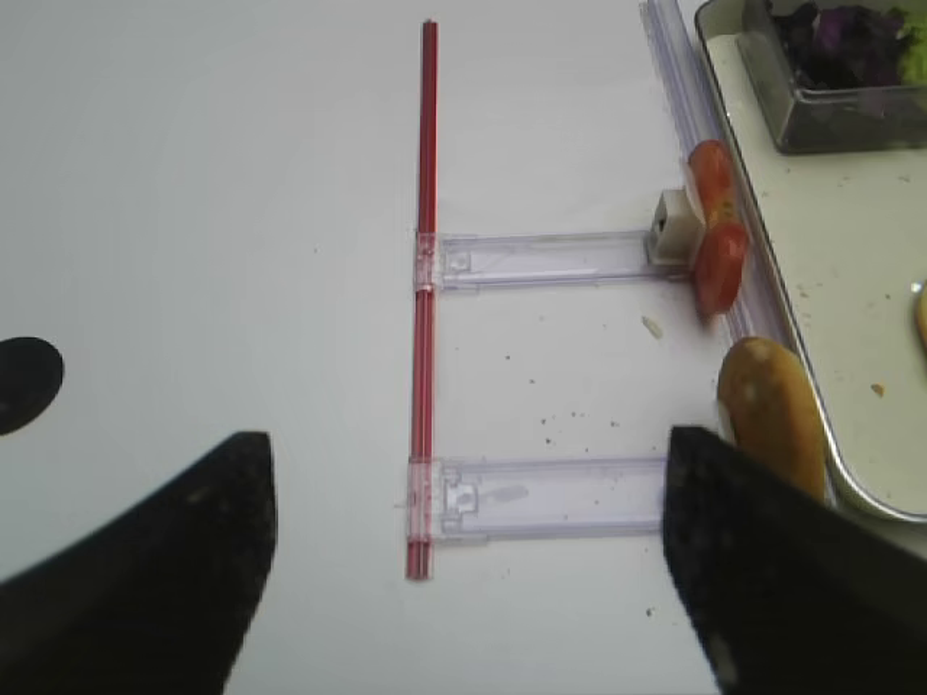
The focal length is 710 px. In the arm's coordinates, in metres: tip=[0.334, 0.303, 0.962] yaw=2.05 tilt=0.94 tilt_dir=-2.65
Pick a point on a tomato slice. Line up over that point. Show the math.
Tomato slice: at (722, 252)
Spot straight below the gripper: (474, 651)
Gap right in the picture ≈ 0.122 m
Gap up in the picture ≈ 0.164 m
Picture right, in the arm's axes = (cos(yaw), sin(yaw)) = (cos(2.05), sin(2.05)) = (-0.461, 0.887)
Picture up, in the arm's axes = (-sin(yaw), cos(yaw)) = (-0.887, -0.461)
Move = gap right · picture right + gap up · picture up = 0.122 · (-0.461, 0.887) + 0.164 · (-0.887, -0.461) = (-0.202, 0.033) m
Target = tip + move = (0.334, 0.303) + (-0.202, 0.033) = (0.132, 0.336) m
Length of the move = √((-0.202)² + 0.033²) = 0.205 m
Lined up before the move (within 0.02 m)? 0.205 ≥ 0.02, so no
